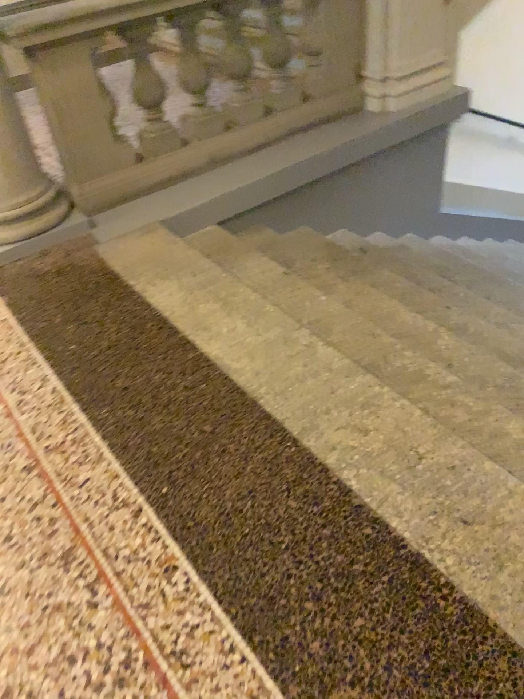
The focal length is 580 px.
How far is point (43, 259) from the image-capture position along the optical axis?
106 inches

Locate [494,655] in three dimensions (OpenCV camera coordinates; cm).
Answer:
(49, 66, 122)

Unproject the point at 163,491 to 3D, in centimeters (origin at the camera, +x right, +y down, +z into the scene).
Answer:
(-27, 42, 162)

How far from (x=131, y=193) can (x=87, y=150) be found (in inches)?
12.0

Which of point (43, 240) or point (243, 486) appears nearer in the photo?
point (243, 486)

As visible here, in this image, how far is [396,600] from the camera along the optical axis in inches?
52.2

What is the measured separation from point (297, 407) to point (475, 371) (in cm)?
81

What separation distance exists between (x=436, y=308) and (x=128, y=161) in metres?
1.76

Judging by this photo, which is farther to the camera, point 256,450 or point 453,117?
point 453,117

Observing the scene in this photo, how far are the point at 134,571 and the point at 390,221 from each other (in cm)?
327

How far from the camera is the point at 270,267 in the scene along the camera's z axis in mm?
2770

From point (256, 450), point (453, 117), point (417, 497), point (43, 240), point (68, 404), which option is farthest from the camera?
point (453, 117)

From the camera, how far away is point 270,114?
11.3ft

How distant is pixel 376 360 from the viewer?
216 centimetres

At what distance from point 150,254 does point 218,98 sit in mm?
2142

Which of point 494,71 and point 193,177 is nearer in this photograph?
point 193,177

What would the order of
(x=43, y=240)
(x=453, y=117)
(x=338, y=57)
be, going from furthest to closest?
(x=453, y=117) > (x=338, y=57) > (x=43, y=240)

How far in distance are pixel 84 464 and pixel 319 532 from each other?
731 mm

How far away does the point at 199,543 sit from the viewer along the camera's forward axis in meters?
1.49

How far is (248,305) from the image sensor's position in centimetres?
224

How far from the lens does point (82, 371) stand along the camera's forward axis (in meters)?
2.05

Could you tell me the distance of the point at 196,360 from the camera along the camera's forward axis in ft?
6.69

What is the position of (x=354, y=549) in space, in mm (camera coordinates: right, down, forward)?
(233, 513, 1434)
